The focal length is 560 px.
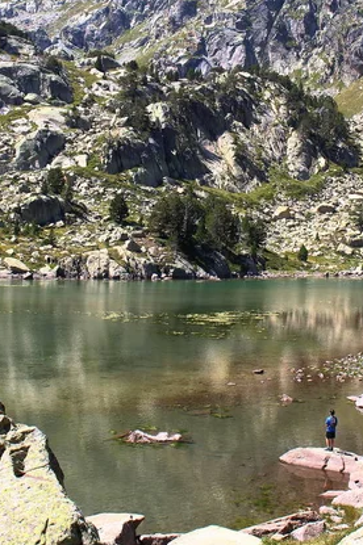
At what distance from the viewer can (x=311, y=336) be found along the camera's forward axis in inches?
2698

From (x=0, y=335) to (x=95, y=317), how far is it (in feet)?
58.9

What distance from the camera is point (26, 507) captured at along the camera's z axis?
14659 mm

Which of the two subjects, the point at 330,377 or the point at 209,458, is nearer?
the point at 209,458

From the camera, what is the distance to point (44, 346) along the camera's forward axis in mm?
57288

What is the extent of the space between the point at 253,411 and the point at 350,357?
2194 centimetres

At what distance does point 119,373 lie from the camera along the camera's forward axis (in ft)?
155

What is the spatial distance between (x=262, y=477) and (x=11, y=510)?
51.2 ft

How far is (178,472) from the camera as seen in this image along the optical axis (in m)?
27.5

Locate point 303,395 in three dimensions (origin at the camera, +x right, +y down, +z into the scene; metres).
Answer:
(8.92, 9.11, 41.82)

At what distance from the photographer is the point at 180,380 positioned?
45.6 metres

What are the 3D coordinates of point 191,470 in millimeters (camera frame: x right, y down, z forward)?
(471, 9659, 27731)

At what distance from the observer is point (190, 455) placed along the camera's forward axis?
1172 inches

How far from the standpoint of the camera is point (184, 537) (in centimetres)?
1844

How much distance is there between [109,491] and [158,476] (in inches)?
111

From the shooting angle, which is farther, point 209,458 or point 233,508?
point 209,458

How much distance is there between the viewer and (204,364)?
169ft

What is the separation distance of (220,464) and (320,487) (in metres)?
4.93

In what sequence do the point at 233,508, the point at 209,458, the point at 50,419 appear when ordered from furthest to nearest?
the point at 50,419 > the point at 209,458 > the point at 233,508

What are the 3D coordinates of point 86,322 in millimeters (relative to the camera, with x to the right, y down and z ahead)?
(-12348, 6536, 72756)

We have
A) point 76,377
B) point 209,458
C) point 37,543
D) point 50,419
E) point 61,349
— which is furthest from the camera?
point 61,349

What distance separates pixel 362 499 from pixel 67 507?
13976 millimetres

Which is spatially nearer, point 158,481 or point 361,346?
point 158,481
